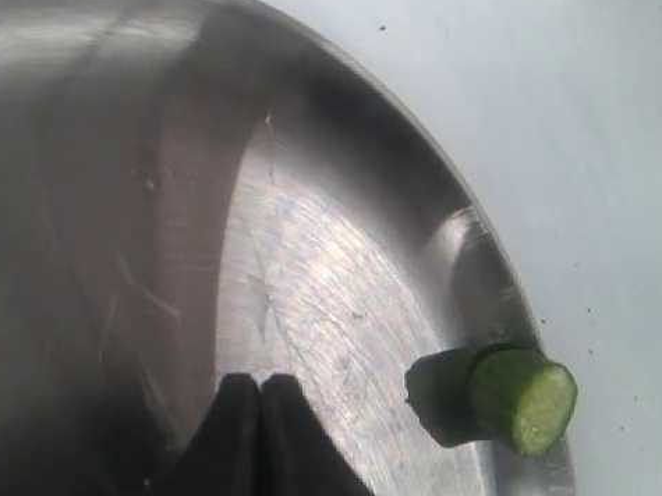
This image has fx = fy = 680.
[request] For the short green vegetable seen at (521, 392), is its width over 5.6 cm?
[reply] No.
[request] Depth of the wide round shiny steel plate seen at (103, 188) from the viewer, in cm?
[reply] 12.1 cm.
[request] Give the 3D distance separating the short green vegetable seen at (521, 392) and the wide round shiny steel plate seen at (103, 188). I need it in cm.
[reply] 12.7 cm.
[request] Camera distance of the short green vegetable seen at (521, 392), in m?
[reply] 0.185 m.
